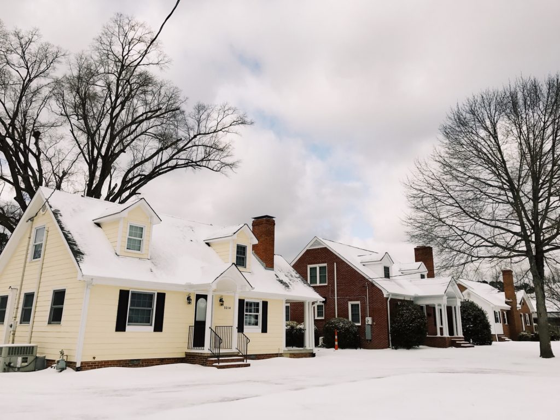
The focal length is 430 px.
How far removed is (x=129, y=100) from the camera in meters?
27.6

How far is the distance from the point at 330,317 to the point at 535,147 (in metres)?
16.5

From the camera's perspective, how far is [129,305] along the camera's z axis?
15.1 metres

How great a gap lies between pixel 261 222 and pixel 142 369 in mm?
10045

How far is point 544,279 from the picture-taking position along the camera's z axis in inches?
814

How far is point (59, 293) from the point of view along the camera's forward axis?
15148mm

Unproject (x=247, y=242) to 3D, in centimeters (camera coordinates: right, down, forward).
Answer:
(-153, 153, 2022)

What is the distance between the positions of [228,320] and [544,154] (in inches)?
632

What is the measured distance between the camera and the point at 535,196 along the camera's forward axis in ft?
65.0

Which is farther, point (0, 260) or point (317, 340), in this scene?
point (317, 340)

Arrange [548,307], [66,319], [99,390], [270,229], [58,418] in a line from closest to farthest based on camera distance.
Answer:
[58,418]
[99,390]
[66,319]
[270,229]
[548,307]

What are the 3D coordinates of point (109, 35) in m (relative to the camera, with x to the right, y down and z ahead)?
(-10.14, -10.40, 25.62)

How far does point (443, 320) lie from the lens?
94.2ft

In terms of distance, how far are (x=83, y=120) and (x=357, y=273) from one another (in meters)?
20.1

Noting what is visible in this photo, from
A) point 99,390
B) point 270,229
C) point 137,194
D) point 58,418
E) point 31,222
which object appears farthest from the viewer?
point 137,194

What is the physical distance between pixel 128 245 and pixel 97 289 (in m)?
2.48

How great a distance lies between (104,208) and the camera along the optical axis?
723 inches

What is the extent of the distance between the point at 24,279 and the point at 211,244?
7741mm

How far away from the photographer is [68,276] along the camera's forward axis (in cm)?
1486

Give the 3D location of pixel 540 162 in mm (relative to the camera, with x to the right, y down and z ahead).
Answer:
(11881, -2157, 19625)

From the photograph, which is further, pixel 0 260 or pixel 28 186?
pixel 28 186

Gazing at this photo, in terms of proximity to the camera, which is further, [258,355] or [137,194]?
[137,194]

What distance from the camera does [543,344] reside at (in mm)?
19516
